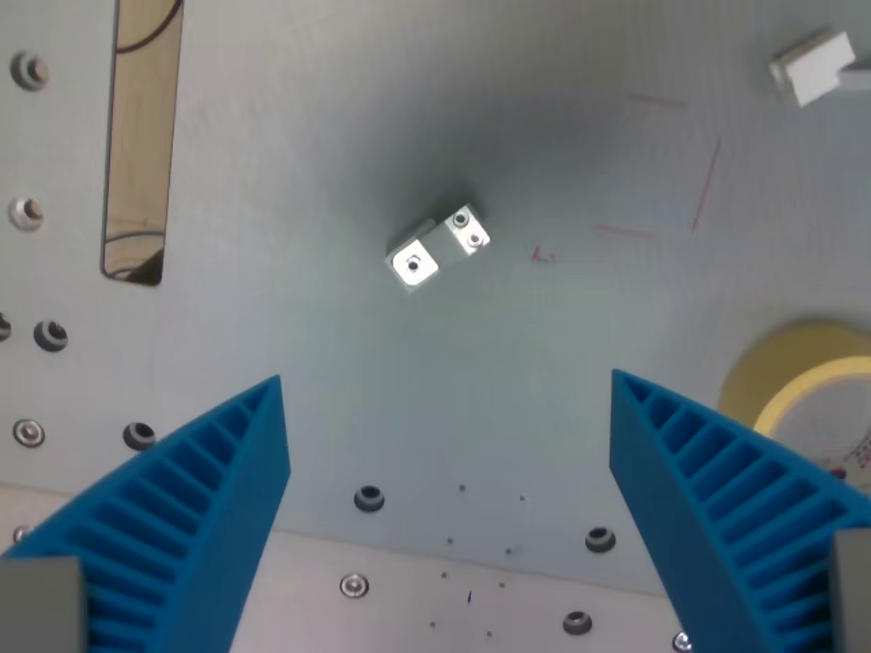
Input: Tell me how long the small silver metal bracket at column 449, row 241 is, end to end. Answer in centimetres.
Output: 5.1 cm
